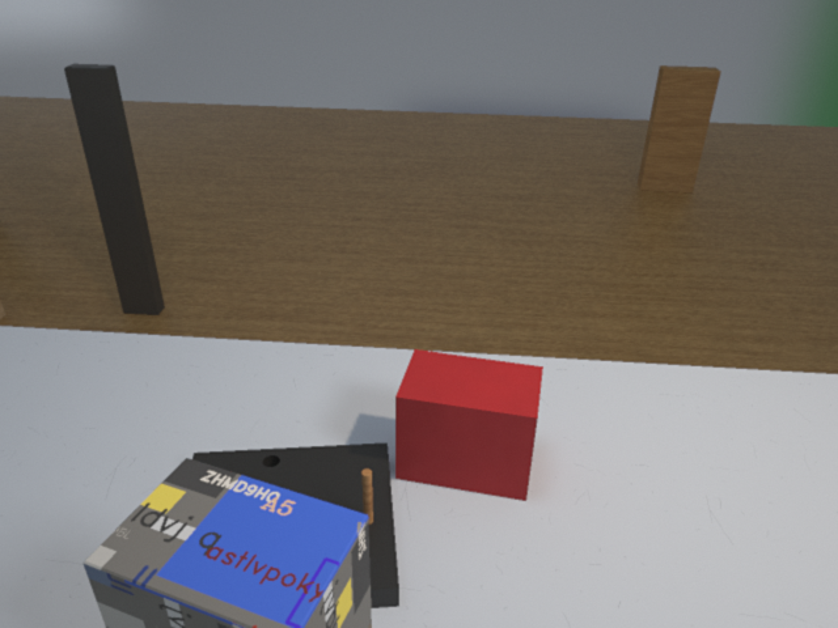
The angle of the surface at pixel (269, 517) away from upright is 90 degrees.
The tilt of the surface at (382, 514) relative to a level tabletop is 0 degrees.
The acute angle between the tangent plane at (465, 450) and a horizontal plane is 90 degrees.
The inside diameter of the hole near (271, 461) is 0.014 meters.
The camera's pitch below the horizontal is 31 degrees.
